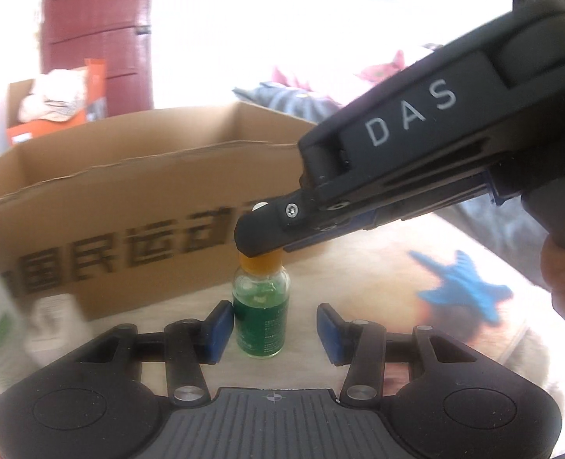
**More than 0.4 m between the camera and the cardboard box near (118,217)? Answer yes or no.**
No.

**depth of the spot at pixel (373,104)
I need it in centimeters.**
Approx. 6.3 cm.

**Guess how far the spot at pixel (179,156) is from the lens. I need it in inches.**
Approx. 6.6 in.

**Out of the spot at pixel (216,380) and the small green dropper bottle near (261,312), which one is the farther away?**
The spot at pixel (216,380).

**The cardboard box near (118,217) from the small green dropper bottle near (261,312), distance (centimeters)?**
Approx. 11.3 cm.

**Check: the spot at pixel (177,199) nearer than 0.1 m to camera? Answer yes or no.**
No.

